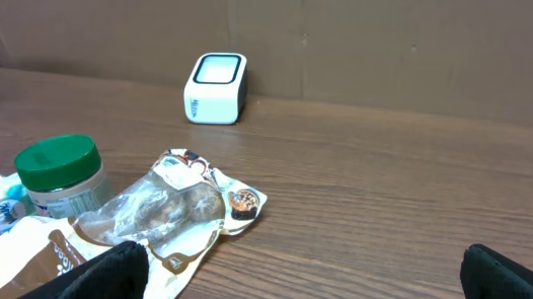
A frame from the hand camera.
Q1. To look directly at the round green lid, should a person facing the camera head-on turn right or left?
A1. right

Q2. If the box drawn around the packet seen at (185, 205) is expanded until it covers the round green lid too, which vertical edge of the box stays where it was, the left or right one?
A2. right

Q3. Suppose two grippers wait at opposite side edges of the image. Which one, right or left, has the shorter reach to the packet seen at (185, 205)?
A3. left

